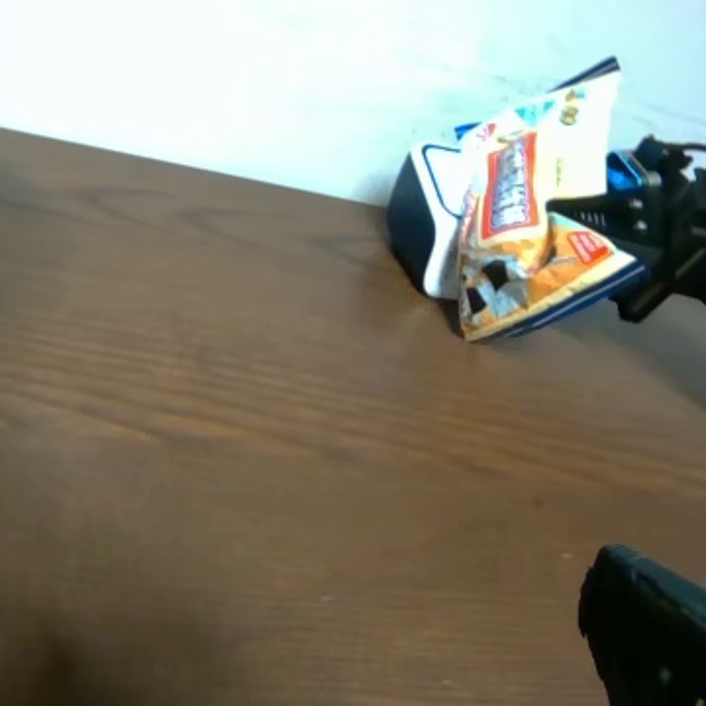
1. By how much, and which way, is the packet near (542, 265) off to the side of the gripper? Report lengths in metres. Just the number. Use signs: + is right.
0.184
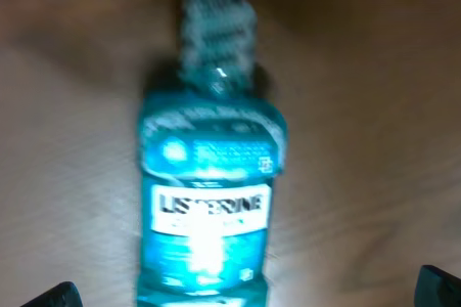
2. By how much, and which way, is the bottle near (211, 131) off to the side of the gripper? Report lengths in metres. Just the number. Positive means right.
-0.012
